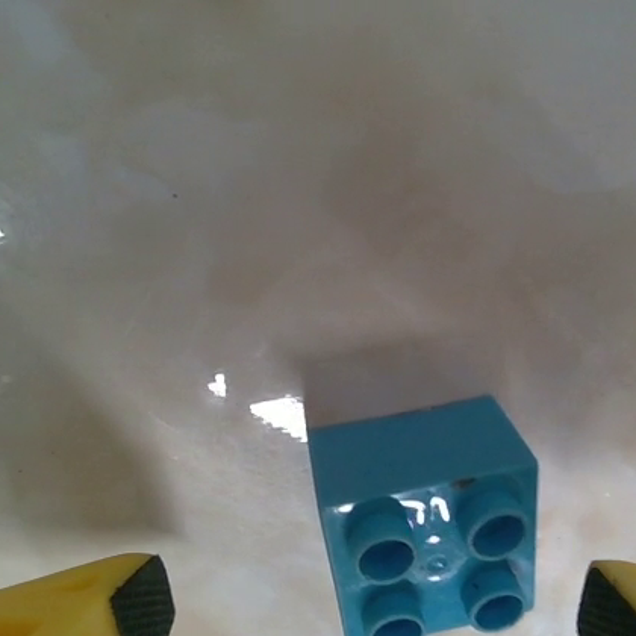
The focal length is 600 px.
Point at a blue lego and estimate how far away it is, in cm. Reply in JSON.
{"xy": [427, 492], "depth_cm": 8.5}
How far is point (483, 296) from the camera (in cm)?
9.2
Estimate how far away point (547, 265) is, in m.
0.091
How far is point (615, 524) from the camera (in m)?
0.121
